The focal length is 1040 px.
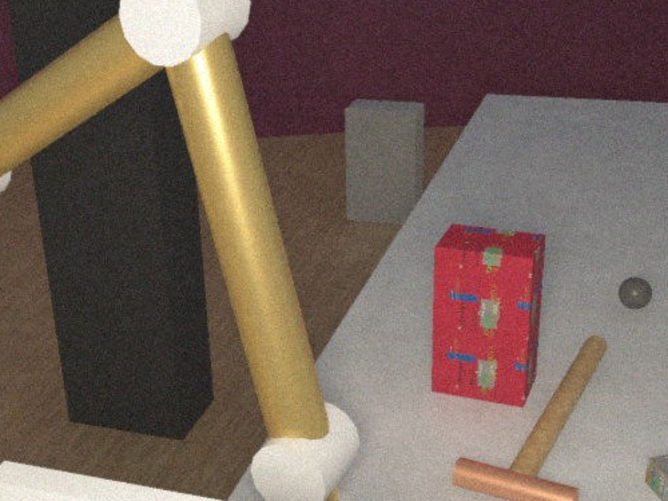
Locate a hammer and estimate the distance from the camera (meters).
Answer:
(537, 446), 0.988 meters

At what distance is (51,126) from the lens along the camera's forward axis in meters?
0.812

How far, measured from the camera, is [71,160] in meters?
2.110

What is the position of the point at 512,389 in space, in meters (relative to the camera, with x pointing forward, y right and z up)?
(1.092, 0.185, -0.145)

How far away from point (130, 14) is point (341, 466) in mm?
391

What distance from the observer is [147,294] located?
7.165 feet

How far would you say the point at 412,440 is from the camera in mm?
1045

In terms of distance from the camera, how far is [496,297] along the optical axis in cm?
105.8

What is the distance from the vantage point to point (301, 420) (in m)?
0.827

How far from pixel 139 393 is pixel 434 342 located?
132.5 centimetres

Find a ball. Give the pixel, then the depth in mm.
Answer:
(635, 293), 1277 mm

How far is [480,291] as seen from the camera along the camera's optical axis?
106.2cm

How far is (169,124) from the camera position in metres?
2.093

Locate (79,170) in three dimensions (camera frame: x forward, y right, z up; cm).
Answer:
(211.3, -51.8, 16.3)
